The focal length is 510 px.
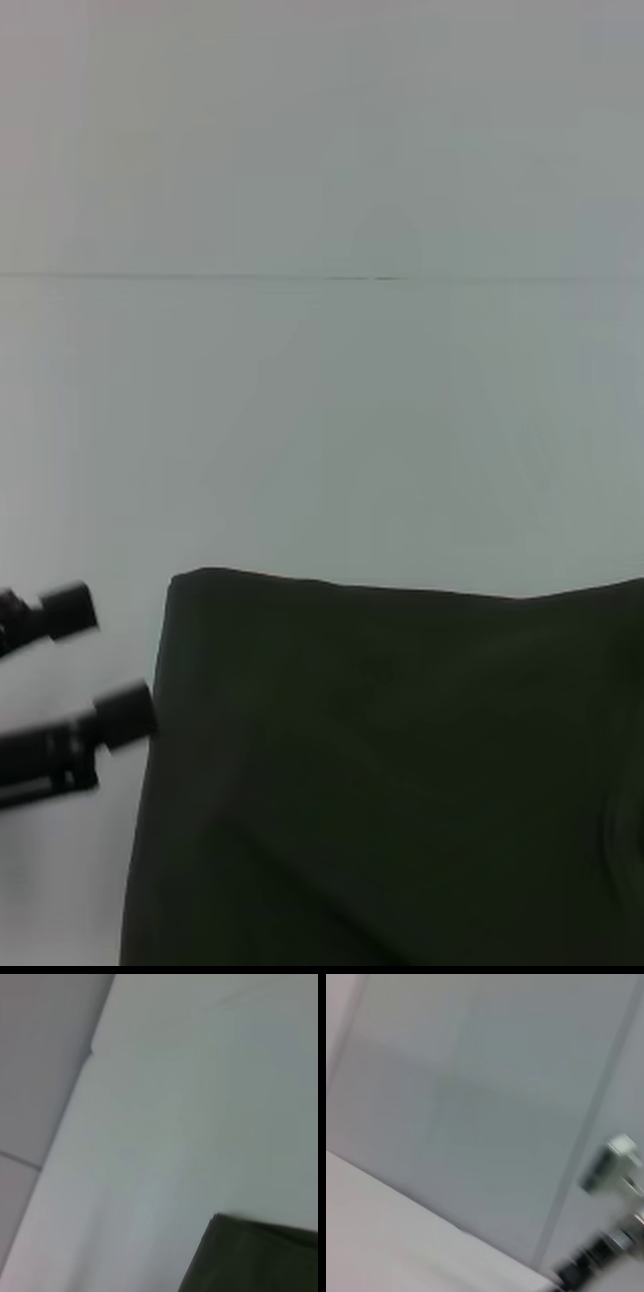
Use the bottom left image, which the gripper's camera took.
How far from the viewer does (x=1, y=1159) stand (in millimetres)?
848

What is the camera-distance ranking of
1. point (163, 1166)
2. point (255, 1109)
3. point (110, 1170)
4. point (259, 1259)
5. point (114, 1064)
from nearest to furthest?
point (259, 1259)
point (255, 1109)
point (163, 1166)
point (110, 1170)
point (114, 1064)

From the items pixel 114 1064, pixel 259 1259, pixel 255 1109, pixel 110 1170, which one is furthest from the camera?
pixel 114 1064

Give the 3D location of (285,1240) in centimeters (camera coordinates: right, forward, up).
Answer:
(9.2, 36.6, -7.9)

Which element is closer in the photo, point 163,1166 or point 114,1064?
point 163,1166

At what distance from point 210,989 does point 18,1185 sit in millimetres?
455

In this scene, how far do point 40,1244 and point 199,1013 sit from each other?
398 mm

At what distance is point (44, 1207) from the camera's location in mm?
793

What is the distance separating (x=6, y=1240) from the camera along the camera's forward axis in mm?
845

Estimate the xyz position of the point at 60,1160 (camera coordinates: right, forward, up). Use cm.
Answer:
(-15.3, 81.6, -4.4)

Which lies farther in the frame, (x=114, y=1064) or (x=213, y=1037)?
(x=114, y=1064)

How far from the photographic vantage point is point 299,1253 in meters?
0.351

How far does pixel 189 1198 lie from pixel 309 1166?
5.82 inches

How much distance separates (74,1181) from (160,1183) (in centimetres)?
23.1

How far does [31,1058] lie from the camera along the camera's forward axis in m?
0.879

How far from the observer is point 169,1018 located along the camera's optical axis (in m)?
0.698

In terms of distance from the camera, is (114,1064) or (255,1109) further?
(114,1064)

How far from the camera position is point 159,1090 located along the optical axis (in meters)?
0.641

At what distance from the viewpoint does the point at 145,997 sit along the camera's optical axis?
801 millimetres

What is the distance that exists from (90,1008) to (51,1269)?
47.9 centimetres

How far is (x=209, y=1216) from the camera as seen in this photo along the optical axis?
45.7cm

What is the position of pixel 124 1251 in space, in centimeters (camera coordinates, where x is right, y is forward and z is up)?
(-3.7, 55.6, -12.9)

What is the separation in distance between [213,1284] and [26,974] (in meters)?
0.661
